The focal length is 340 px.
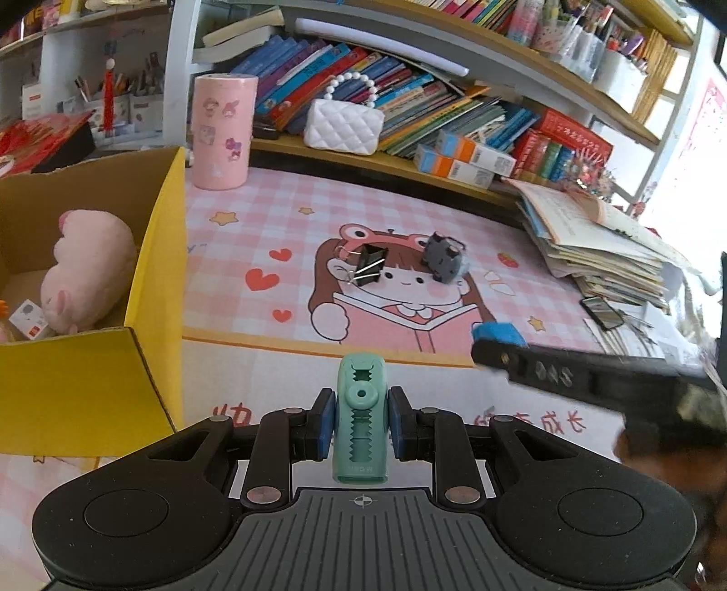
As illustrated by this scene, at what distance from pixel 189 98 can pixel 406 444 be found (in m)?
0.61

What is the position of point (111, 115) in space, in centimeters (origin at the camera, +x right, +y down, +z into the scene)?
(-45.7, -35.6, 40.1)

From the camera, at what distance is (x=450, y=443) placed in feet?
0.26

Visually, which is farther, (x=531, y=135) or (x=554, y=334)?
(x=531, y=135)

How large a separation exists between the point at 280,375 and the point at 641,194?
791mm

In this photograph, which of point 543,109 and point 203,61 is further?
point 543,109

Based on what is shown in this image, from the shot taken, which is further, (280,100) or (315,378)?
(280,100)

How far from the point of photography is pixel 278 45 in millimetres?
439

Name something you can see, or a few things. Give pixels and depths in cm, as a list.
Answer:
- green clip (361, 418): 11.9 cm

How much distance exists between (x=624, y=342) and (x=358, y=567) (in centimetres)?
53.3

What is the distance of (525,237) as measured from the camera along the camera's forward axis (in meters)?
0.57

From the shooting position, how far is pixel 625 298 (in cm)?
47.1

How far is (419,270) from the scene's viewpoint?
0.40m

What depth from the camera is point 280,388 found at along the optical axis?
0.24 meters

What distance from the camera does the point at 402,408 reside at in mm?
109

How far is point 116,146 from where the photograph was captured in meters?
0.49

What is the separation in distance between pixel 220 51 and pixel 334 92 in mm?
214

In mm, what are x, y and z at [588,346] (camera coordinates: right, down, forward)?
(297, 43, 380)
